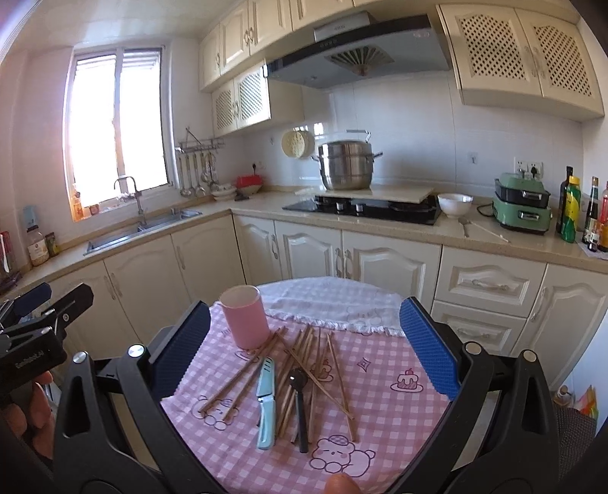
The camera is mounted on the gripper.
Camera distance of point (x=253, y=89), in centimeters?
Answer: 136.1 centimeters
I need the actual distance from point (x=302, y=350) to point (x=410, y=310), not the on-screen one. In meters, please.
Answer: 0.368 meters
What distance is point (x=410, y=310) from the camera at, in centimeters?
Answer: 10.2 centimeters
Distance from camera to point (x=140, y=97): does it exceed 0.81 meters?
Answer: yes
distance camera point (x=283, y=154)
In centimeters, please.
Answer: 179.2 centimeters
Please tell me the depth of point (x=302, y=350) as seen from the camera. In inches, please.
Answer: 16.3 inches
